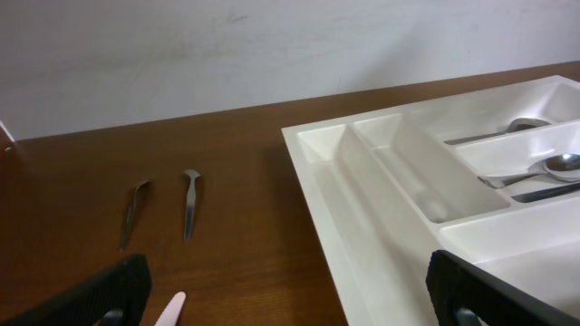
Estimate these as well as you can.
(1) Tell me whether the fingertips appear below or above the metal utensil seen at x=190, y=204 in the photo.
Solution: Below
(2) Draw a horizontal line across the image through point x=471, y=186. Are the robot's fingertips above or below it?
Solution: Below
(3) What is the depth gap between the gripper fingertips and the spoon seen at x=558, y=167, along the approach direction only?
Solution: 24.2 centimetres
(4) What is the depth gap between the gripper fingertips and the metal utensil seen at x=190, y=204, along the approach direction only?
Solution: 24.1 centimetres
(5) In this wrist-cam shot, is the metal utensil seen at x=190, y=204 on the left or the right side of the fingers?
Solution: Left
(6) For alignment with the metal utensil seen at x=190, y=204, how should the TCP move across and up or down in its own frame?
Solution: 12.8 centimetres left and 13.8 centimetres down
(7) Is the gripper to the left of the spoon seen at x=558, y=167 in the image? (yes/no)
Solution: Yes
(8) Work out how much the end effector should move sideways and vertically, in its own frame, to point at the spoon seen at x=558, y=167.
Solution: 32.1 centimetres right and 8.5 centimetres down
